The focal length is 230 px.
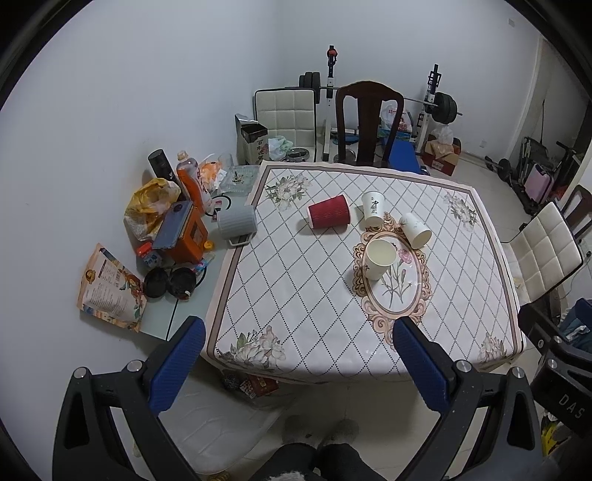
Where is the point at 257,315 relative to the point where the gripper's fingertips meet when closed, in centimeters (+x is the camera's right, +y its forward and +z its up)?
(-9.1, 37.8, -11.5)

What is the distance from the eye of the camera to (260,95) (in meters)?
1.211

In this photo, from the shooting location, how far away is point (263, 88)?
1381mm

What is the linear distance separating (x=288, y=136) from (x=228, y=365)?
1404 millimetres

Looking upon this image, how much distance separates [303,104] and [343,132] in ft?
1.065

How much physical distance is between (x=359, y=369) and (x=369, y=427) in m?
0.797

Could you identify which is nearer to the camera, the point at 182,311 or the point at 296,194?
the point at 182,311

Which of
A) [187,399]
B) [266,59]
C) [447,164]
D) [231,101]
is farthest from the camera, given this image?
[447,164]

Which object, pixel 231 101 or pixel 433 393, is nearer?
pixel 433 393

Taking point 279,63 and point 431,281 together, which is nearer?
point 431,281

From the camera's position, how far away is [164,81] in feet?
1.594

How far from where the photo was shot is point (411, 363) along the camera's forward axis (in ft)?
0.283

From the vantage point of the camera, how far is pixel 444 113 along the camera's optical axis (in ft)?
4.890

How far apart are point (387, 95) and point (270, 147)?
78.0 cm

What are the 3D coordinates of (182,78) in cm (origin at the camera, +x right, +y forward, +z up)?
(-41.2, 56.7, 62.2)

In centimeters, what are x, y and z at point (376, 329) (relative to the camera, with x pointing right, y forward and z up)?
(18.0, 47.2, -17.8)

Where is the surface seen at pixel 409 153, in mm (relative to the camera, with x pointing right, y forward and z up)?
(999, 1710, 865)

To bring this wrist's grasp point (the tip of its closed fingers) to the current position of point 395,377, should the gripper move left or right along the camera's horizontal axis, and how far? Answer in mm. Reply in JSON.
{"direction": "right", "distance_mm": 221}

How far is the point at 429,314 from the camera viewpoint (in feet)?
1.567

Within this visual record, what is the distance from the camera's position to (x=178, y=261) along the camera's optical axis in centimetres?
57.7

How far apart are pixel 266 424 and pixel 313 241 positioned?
0.568 metres

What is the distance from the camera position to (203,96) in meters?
0.728

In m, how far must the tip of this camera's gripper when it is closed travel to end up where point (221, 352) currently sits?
0.417

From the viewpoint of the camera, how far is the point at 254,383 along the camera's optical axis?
66.0 cm

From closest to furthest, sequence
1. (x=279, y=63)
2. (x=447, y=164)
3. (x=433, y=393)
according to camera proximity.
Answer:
(x=433, y=393), (x=279, y=63), (x=447, y=164)

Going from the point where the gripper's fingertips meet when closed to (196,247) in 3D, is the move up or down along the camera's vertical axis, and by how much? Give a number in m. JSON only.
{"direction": "up", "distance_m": 0.044}

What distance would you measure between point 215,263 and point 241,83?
108.9cm
